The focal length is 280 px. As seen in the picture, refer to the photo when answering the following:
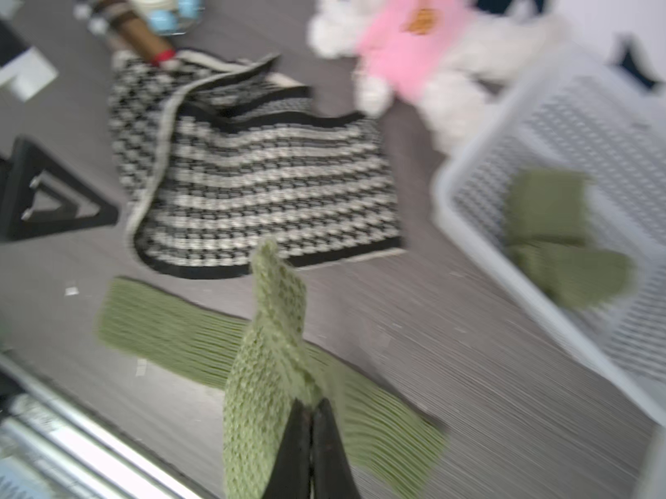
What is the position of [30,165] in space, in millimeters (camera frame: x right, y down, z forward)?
(-206, -53, 180)

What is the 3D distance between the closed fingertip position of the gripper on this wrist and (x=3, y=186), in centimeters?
24.6

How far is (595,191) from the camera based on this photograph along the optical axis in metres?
0.42

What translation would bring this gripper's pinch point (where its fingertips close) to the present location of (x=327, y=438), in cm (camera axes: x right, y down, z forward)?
(0.2, -0.4, -2.1)

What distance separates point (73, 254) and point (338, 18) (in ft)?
1.58

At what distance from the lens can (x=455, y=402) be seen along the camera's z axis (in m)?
0.38

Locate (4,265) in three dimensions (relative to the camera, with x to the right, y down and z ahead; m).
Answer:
(-0.458, 0.020, 0.368)

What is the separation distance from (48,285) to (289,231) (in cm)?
34.2

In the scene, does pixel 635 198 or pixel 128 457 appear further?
pixel 635 198

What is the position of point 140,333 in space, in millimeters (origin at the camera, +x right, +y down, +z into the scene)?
(-261, 106, 366)

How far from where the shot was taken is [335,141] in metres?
0.40

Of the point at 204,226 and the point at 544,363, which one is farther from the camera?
the point at 544,363

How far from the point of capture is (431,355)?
38.3cm

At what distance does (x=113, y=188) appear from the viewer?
1.283ft

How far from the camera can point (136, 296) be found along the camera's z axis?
37.2cm

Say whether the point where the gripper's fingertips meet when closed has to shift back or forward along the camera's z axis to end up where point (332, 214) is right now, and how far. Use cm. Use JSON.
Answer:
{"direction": "forward", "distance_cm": 28.5}

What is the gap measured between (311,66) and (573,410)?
584mm

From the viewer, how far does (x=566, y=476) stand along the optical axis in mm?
374

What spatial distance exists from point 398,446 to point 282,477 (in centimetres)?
37.0

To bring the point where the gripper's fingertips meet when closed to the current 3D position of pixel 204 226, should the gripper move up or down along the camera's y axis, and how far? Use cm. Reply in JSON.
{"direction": "up", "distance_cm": 7.8}

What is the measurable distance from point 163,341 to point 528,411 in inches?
19.49

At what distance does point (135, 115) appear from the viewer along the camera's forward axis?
375 millimetres

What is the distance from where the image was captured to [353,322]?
0.38 metres

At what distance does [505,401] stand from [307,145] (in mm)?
413
